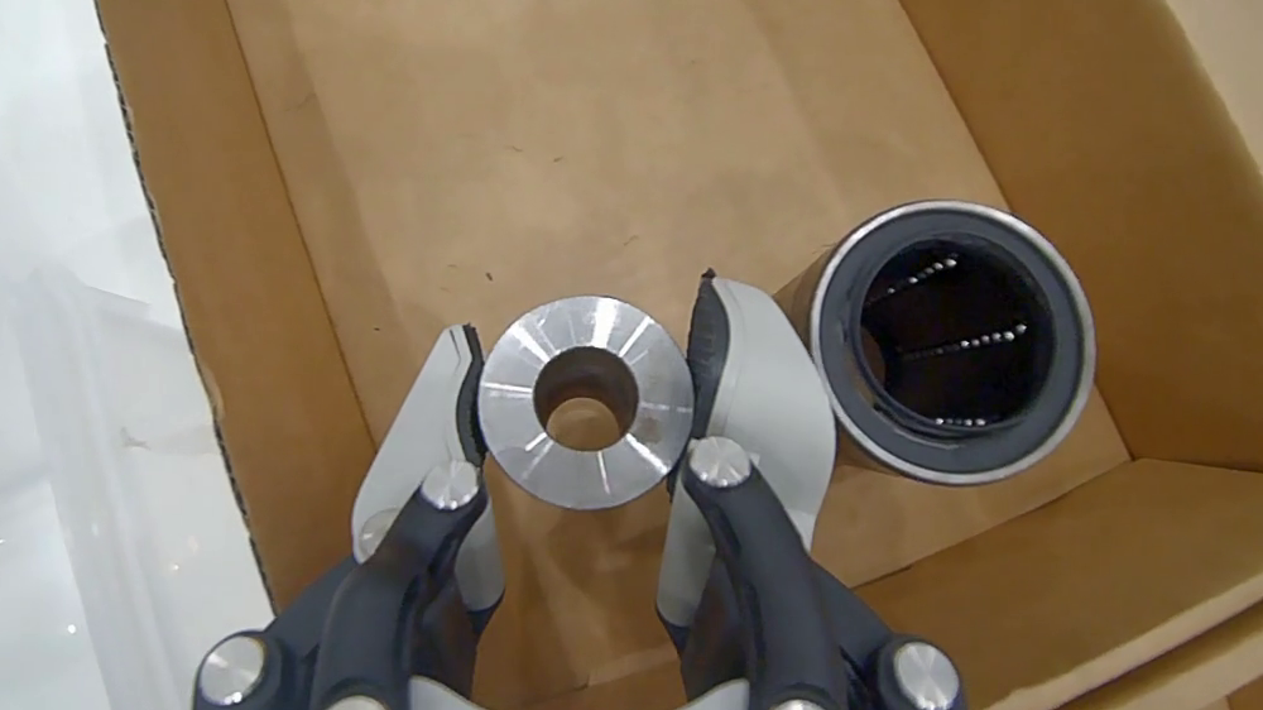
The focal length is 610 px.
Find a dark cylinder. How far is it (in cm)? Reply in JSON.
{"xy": [944, 327], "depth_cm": 13.3}
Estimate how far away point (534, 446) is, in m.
0.106
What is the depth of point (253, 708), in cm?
6.5
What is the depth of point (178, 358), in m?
0.125
